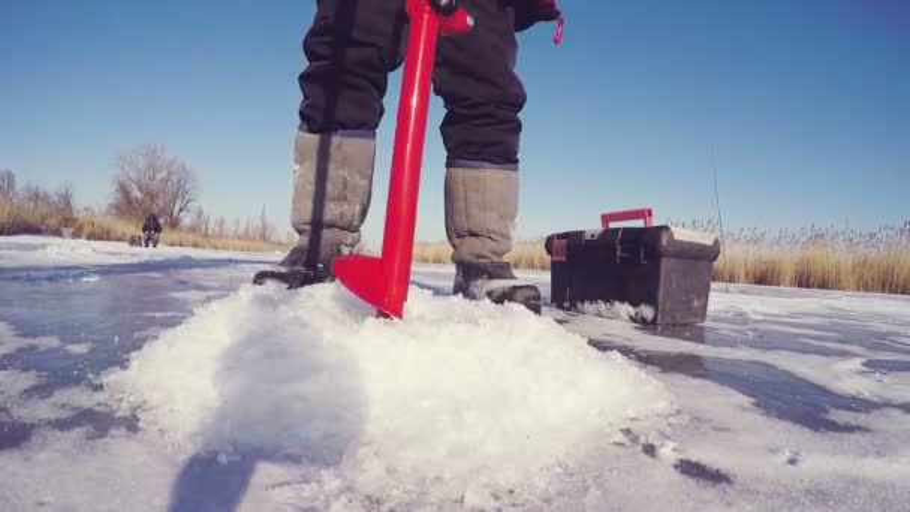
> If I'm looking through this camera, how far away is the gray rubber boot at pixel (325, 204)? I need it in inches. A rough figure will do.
50
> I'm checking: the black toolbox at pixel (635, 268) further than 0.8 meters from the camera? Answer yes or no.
yes
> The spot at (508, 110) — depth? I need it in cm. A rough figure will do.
139
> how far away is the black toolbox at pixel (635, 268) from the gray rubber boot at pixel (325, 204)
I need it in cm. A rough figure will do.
85
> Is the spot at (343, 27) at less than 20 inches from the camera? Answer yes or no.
no
